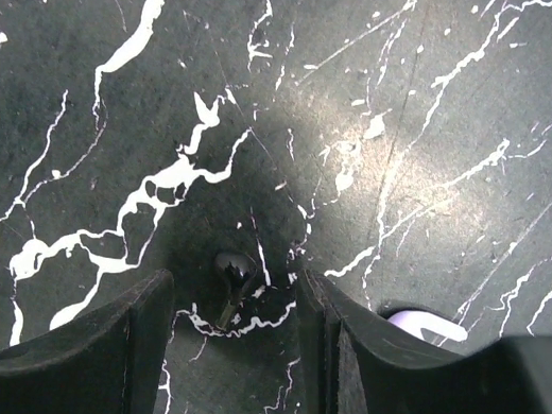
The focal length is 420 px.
What depth would a depth sensor at the camera report for the black earbud at [231, 273] (mm)? Number only.
165
So how far away from us is pixel [279, 142] in this picture (mm)? Number only.
158
How far is pixel [102, 217] from me, looking through this camera (mm)? Number only.
163
Between pixel [347, 411] and pixel [470, 73], which is at greater depth?
pixel [470, 73]
Distance of pixel [255, 226] from the lens (mm)? Number only.
163
Which is farther from the spot the photo was taken from, pixel [92, 316] or pixel [288, 96]?
pixel [288, 96]
Please compute the straight-line distance between the black earbud at [231, 273] and pixel [470, 73]. (in mm) Number only.
114
